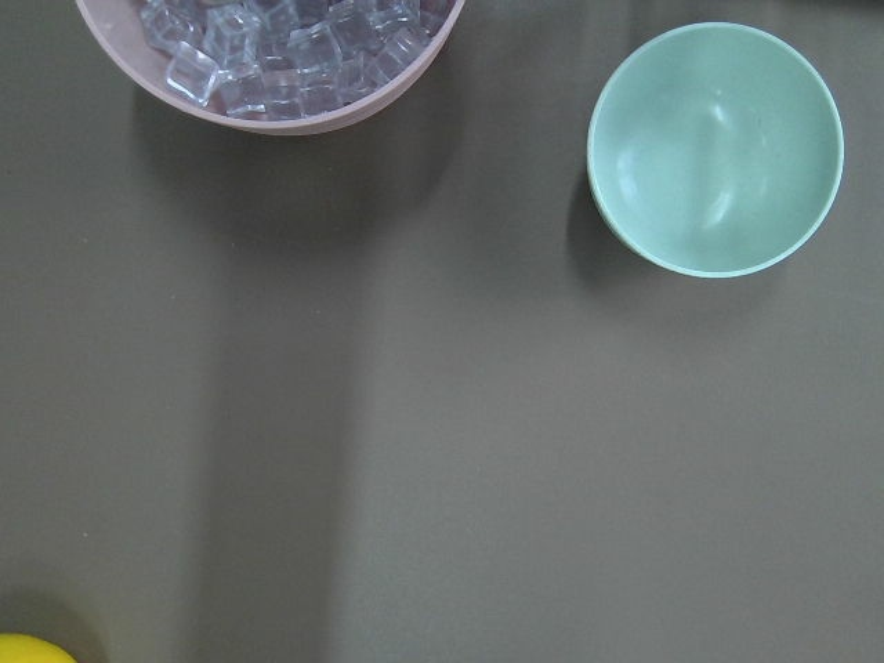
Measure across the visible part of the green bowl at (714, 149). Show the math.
Physical size ≈ 13.5 cm
Opposite edges: (587, 149), (843, 149)
Apparent size = 843 − 587 = 256 px
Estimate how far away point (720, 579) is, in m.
0.398
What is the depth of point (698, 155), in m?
0.388
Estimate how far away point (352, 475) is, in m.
0.397
